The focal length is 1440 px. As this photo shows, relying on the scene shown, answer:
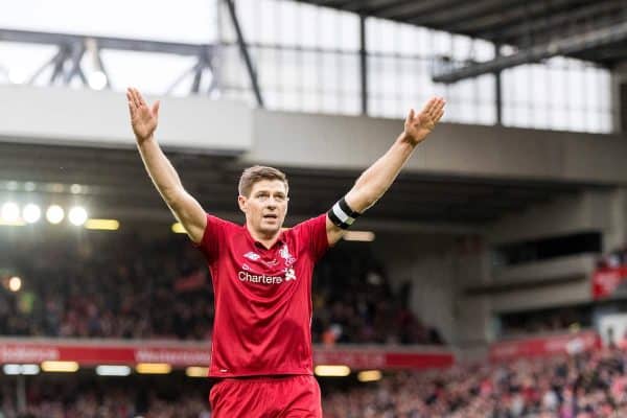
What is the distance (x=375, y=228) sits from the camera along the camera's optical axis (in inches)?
1826

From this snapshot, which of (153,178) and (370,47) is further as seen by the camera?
(370,47)

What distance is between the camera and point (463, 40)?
143 feet

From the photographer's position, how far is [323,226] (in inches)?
298

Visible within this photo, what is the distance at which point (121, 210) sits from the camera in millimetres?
42625

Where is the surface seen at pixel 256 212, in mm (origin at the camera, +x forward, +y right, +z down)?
(7285, -289, 19)

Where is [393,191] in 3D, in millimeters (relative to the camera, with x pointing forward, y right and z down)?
(42188, 2345, -506)

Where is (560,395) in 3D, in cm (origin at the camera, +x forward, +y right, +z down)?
(3203, 550, 415)

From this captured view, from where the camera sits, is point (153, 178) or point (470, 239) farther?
point (470, 239)

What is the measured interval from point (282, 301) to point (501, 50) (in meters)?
37.1

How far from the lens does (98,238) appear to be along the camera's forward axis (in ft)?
151

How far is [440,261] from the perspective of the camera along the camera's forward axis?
50.4m

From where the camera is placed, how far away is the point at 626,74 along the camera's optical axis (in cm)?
4662

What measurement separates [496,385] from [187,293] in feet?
38.6

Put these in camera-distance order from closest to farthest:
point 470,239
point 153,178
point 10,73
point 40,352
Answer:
point 153,178 → point 10,73 → point 40,352 → point 470,239

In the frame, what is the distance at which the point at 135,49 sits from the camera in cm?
3519

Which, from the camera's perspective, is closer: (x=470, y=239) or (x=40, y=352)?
(x=40, y=352)

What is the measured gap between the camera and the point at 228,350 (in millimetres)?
7309

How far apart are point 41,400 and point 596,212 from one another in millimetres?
17205

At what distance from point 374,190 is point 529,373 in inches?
1185

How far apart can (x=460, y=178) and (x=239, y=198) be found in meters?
32.4

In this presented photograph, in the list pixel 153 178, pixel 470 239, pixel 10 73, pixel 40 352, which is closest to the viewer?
pixel 153 178

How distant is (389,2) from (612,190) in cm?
882
